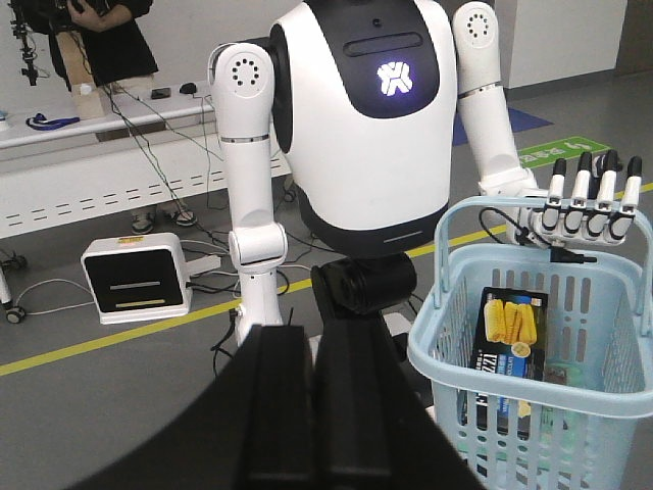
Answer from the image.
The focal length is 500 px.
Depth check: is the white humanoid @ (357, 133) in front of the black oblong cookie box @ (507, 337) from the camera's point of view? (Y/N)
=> N
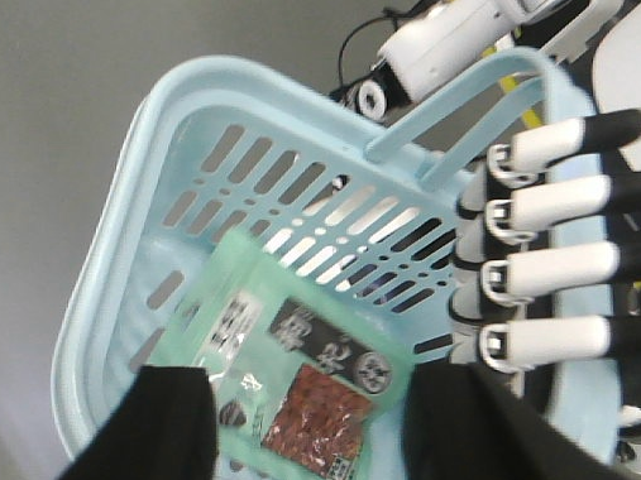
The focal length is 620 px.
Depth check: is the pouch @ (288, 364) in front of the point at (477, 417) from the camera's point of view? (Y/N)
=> N
